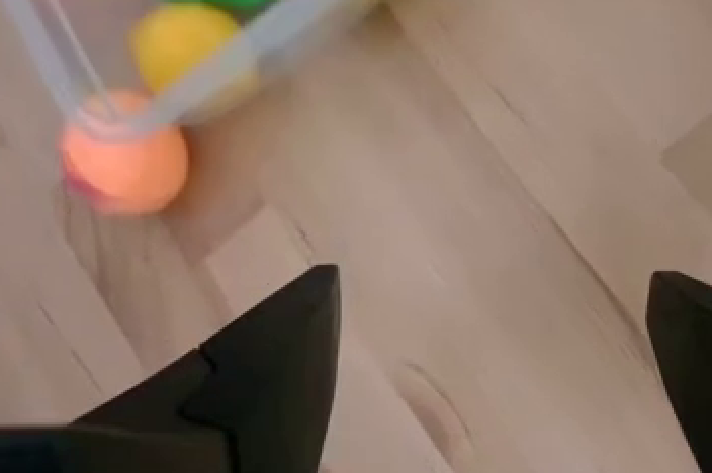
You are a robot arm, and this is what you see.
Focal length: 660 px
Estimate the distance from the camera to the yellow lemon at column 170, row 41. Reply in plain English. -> That's 25.4 centimetres.
